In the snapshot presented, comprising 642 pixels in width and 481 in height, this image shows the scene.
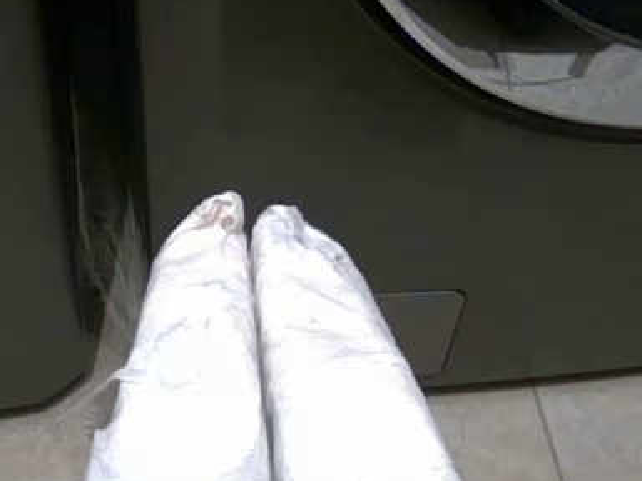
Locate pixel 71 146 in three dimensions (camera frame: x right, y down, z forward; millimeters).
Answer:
(-165, -62, 698)

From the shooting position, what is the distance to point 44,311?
0.775 m

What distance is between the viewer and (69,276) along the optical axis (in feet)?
2.540

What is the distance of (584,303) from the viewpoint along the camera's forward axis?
2.782ft

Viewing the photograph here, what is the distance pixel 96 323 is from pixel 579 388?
405 millimetres

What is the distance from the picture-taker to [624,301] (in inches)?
33.68

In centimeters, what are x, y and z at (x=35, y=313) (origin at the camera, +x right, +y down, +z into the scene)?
(-21.0, 5.2, 76.9)

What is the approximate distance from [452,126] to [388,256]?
12.3 cm

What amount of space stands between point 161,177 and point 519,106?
8.54 inches

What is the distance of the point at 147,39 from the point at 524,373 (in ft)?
1.503

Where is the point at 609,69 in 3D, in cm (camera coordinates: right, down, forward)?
(15.6, -9.5, 64.9)

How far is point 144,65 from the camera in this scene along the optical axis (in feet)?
2.007

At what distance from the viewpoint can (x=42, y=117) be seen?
2.115 ft

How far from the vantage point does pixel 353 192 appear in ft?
2.315

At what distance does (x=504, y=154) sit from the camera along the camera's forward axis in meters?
0.701

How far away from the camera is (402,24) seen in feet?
1.942
